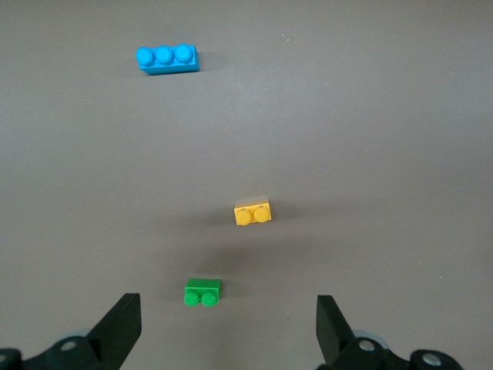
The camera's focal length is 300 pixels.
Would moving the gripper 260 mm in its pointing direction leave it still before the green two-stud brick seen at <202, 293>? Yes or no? Yes
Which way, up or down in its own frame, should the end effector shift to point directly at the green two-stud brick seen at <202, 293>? Down
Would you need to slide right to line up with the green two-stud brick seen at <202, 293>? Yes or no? No
